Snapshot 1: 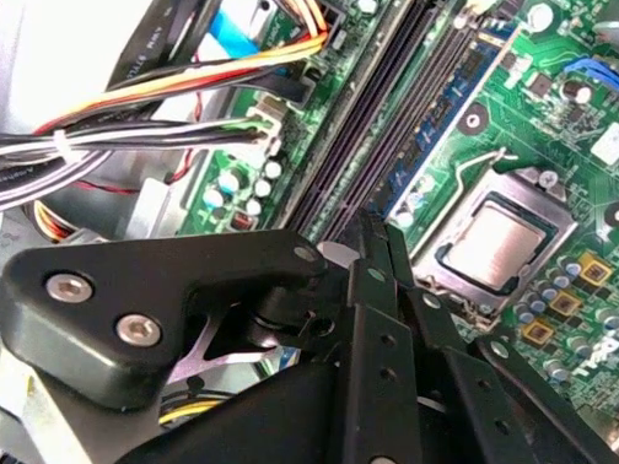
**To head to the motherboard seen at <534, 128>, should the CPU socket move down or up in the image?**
Up

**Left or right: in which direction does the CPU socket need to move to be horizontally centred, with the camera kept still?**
Left

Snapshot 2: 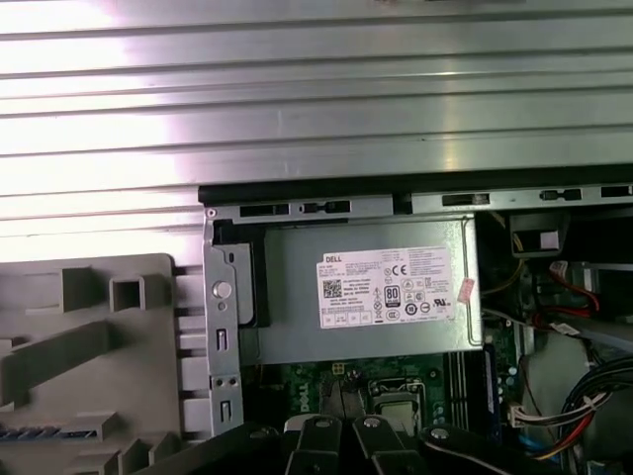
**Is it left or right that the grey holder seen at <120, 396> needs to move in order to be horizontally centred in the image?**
Right

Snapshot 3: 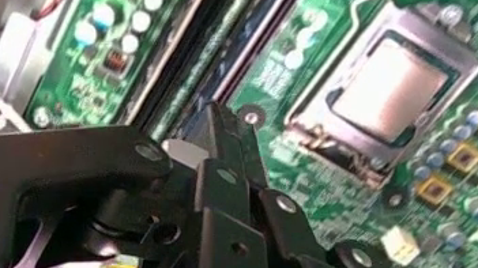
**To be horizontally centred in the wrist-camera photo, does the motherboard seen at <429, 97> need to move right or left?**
Left

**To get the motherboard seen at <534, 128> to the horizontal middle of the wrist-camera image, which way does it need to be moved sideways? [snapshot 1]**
Left

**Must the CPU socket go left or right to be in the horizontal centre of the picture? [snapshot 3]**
Left

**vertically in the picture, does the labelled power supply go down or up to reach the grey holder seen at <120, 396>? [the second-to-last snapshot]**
Down

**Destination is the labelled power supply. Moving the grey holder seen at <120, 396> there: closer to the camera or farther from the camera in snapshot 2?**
Closer

